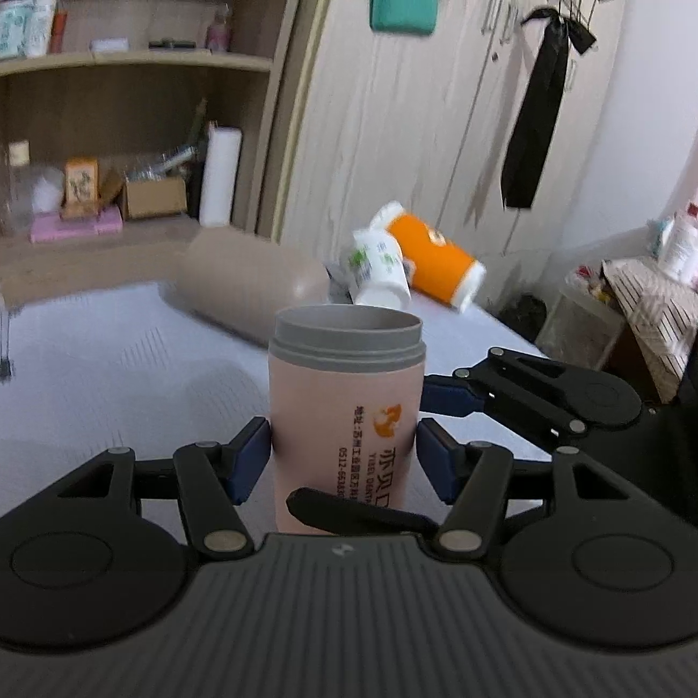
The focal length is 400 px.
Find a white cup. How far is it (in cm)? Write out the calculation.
Pixel: (372, 260)
Edge pixels: (346, 277), (402, 265)
Size in pixels = √((402 - 346)² + (277 - 265)²) = 57 px
Real size ≈ 5.5 cm
Depth = focal length × real size / size in pixels = 400 × 5.5 / 57 = 38.6 cm
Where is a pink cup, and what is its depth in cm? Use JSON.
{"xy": [345, 366], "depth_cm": 12.1}
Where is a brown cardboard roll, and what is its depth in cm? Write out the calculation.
Pixel: (238, 280)
Edge pixels: (231, 329), (272, 242)
Size in pixels = √((272 - 231)² + (329 - 242)²) = 96 px
Real size ≈ 7.4 cm
Depth = focal length × real size / size in pixels = 400 × 7.4 / 96 = 30.8 cm
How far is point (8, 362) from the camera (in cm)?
22.3
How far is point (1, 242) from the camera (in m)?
0.501
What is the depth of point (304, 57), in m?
0.500
